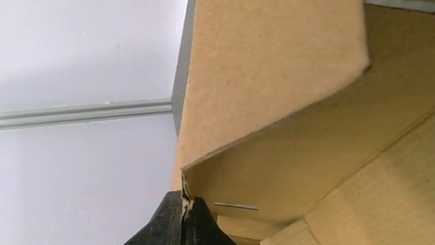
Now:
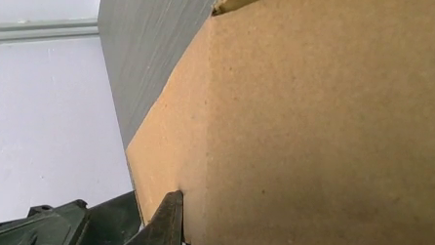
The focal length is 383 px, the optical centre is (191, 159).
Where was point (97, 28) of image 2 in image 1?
[170, 106]
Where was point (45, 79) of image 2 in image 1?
[124, 151]
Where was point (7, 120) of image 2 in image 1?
[89, 188]
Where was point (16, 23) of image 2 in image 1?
[102, 105]
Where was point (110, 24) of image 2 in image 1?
[182, 102]
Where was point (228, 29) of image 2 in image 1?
moved
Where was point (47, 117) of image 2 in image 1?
[124, 185]
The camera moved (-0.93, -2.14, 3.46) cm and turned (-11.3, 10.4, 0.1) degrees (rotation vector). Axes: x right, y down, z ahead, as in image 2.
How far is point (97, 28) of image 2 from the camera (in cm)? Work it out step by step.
In image 1: (170, 106)
Lens distortion: small
Corrected for the turn = (170, 106) rotated by (11.3, -10.4, -0.1) degrees = (96, 23)
Disparity in y = 23 − 28 = -5 px, too small to triangulate
Depth by eye ≈ 78.9 cm
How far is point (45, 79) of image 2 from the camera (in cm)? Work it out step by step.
In image 1: (124, 151)
Lens distortion: small
Corrected for the turn = (124, 151) rotated by (11.3, -10.4, -0.1) degrees = (46, 72)
Disparity in y = 72 − 79 = -7 px, too small to triangulate
Depth by eye ≈ 76.7 cm
